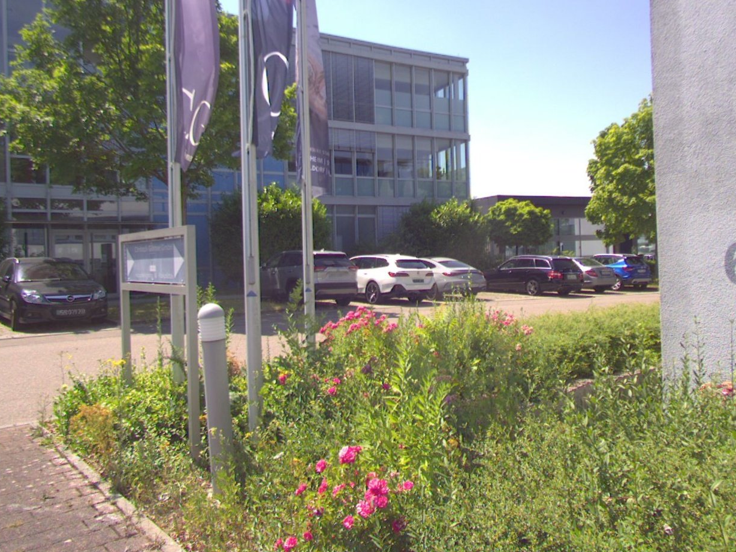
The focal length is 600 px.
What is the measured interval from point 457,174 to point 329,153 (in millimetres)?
26668

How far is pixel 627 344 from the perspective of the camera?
9.12 meters

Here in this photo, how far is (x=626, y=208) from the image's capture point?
91.3ft

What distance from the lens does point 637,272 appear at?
24469 mm

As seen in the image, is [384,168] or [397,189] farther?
[384,168]

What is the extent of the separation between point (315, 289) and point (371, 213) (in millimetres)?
23593

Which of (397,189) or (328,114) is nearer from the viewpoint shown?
(328,114)

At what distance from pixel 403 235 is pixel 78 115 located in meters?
15.8

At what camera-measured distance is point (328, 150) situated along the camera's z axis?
7058 millimetres

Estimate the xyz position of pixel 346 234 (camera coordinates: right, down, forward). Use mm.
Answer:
(-1042, -1987, 29107)

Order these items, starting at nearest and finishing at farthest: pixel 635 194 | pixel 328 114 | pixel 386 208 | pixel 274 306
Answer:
pixel 328 114 < pixel 274 306 < pixel 635 194 < pixel 386 208

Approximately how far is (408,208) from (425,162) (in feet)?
23.9

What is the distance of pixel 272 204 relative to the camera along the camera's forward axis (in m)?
22.2

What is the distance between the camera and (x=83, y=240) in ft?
88.5

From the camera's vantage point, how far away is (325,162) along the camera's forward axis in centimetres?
699

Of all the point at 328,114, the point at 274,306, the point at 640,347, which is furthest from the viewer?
the point at 274,306

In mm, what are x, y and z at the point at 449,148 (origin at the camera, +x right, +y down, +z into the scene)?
(4458, -6732, 32049)

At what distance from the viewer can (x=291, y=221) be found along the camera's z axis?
2266 centimetres

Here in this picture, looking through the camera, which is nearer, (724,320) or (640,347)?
(724,320)

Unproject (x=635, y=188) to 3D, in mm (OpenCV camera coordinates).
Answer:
(12244, -3885, 26667)

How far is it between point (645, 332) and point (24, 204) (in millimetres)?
22126

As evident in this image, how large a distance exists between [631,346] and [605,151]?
817 inches

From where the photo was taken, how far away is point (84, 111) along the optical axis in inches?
623
